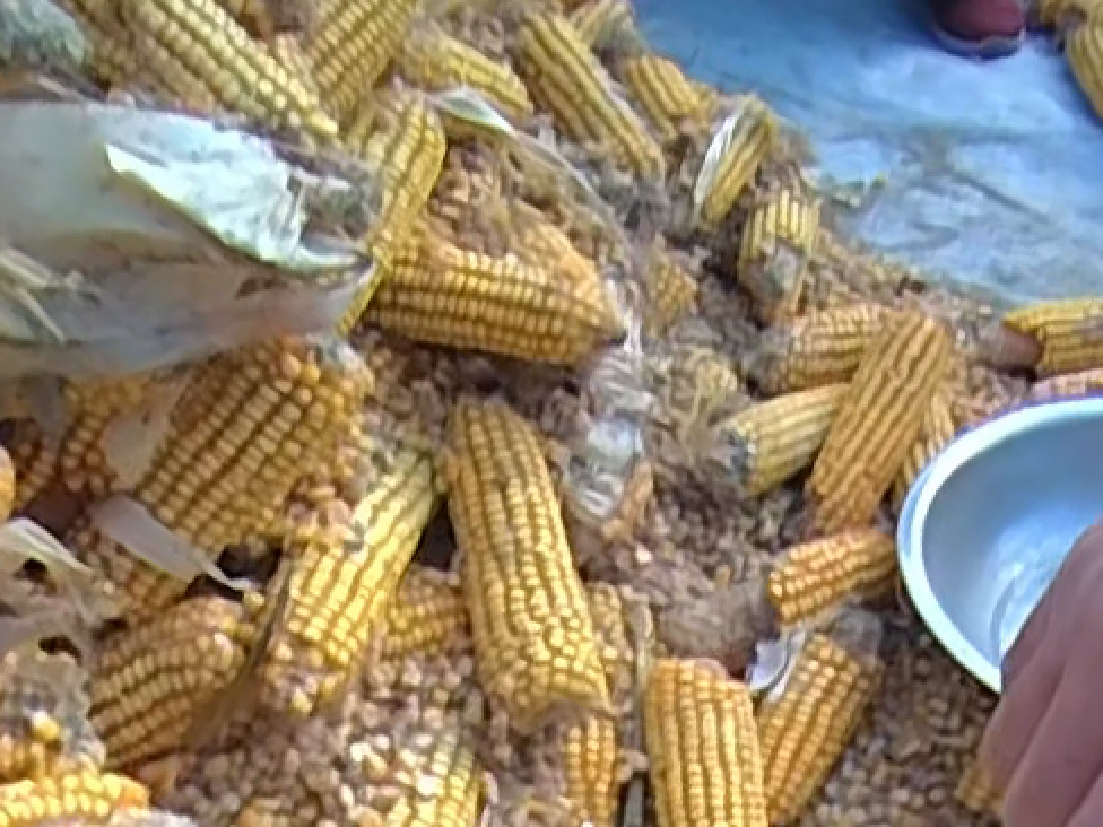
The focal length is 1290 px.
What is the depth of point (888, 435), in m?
0.772
